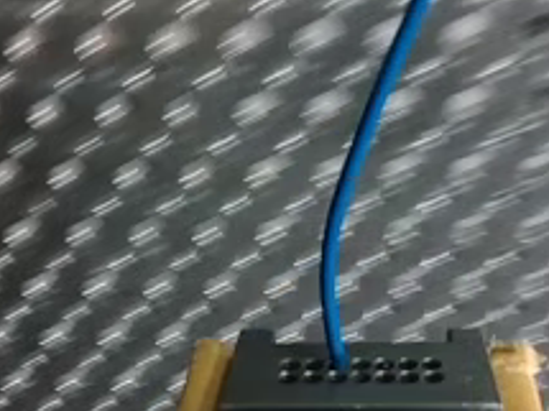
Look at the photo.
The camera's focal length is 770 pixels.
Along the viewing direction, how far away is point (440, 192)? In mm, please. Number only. 223
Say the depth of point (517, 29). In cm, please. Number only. 20.1
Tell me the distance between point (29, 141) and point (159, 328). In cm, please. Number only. 7.1
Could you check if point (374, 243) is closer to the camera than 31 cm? yes
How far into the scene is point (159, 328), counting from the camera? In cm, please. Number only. 25.8
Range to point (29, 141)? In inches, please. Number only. 9.3
